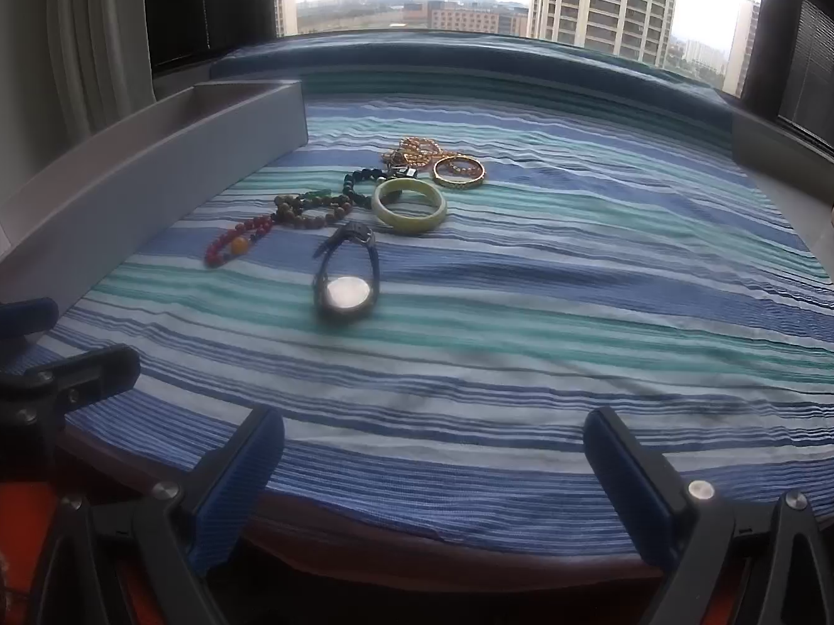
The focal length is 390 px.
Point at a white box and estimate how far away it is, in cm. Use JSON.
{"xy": [143, 173], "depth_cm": 31.5}
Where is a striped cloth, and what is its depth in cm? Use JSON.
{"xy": [618, 266], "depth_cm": 37.0}
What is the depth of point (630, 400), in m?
0.255
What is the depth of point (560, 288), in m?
0.340
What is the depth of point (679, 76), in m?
0.760
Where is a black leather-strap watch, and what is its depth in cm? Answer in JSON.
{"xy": [345, 297], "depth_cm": 30.4}
